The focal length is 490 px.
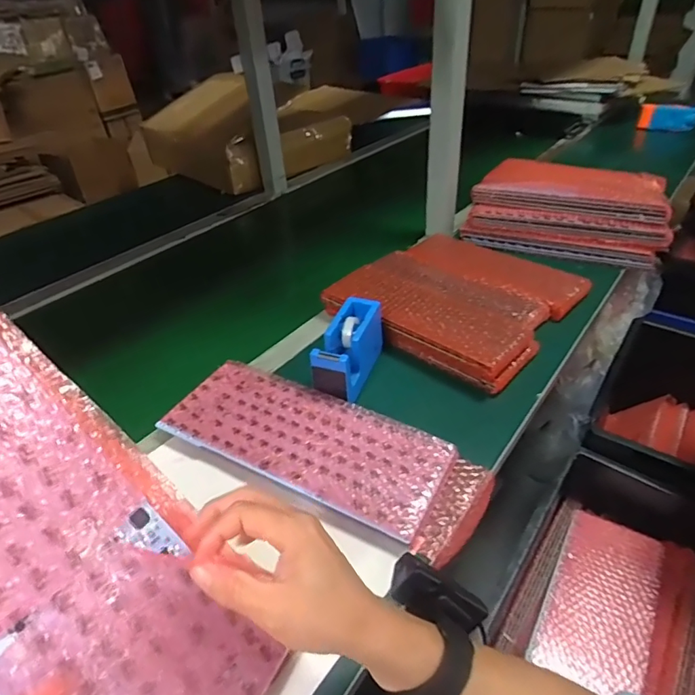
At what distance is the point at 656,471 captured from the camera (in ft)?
2.628

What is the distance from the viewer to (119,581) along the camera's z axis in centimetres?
30.0

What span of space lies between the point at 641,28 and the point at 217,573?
2647 mm

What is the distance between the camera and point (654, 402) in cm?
118.3

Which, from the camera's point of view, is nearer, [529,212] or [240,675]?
[240,675]

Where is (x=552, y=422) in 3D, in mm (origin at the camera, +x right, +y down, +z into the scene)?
(615, 225, 1473)

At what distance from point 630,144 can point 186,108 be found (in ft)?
4.620

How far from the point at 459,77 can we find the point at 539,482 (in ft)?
3.495

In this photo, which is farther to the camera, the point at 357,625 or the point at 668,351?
the point at 668,351

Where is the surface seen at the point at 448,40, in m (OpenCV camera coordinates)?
(0.157, -0.480, 0.766)

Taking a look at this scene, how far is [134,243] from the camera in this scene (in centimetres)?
105.9

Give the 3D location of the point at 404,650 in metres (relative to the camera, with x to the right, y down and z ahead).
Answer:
(0.034, 0.182, 0.294)

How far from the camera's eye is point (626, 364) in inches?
45.93

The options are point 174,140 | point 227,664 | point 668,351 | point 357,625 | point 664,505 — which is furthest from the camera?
point 174,140

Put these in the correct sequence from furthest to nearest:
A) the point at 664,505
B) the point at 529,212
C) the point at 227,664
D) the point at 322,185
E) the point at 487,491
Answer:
1. the point at 322,185
2. the point at 529,212
3. the point at 664,505
4. the point at 487,491
5. the point at 227,664

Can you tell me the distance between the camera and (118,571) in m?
0.301

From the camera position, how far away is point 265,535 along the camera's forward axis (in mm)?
294

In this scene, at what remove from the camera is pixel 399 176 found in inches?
63.76

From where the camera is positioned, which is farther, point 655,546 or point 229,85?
point 229,85

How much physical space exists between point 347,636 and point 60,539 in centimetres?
17.7

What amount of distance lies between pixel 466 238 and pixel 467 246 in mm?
44

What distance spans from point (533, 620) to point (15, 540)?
687 mm

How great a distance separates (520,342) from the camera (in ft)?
2.003
